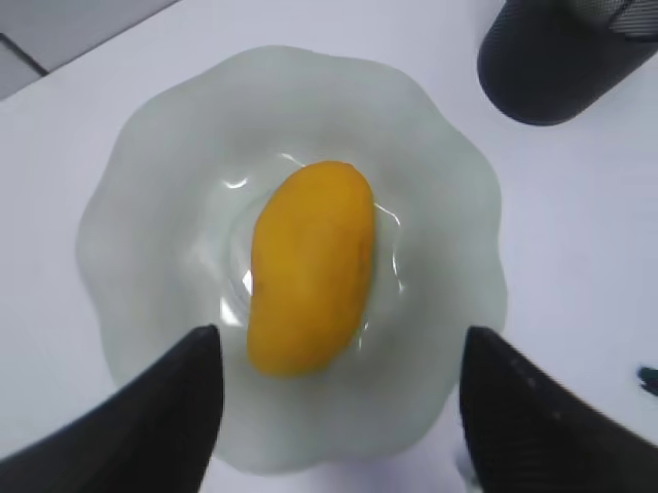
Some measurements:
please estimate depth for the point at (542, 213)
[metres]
0.306 metres.
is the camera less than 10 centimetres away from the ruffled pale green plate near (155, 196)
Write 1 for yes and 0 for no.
0
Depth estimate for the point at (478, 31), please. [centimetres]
32.5 centimetres.
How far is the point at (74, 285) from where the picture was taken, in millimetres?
298 millimetres.
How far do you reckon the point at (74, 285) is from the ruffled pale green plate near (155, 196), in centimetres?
8.0 centimetres.
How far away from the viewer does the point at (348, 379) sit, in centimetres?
28.1 centimetres.
